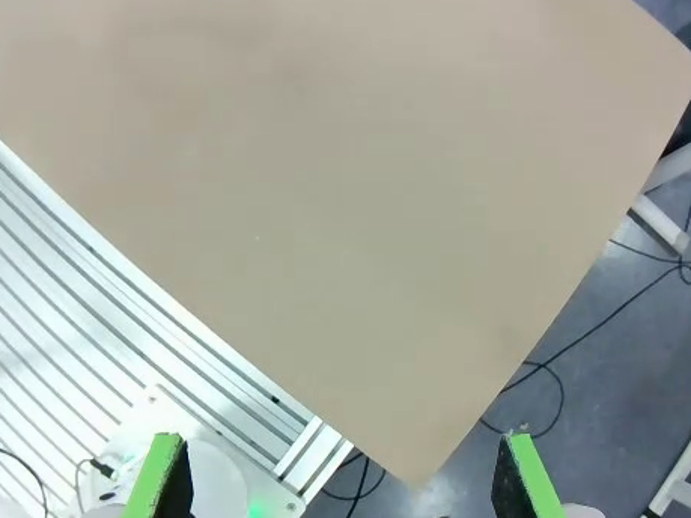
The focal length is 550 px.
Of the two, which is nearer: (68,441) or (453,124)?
(453,124)

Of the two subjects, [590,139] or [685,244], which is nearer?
[590,139]

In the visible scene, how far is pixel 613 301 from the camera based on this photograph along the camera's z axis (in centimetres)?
137.9

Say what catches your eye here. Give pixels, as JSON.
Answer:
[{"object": "loose black cable", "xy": [613, 313]}]

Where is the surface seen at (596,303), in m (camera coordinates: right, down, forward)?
(0.687, 0.115, 1.379)

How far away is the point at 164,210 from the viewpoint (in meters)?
0.516

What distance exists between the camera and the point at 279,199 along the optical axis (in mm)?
517

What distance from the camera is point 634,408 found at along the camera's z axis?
52.88 inches

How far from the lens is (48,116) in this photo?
529mm

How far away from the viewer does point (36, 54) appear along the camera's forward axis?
540 millimetres

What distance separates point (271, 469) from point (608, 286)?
1.134 m

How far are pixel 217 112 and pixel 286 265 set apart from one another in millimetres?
173

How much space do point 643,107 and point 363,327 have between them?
395 millimetres

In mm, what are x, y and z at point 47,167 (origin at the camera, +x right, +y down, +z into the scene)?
(-320, -102, 522)

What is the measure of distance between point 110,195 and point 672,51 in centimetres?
65.8

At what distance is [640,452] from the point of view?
1.328 metres

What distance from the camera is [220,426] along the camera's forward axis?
62.3 centimetres

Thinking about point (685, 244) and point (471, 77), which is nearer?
point (471, 77)
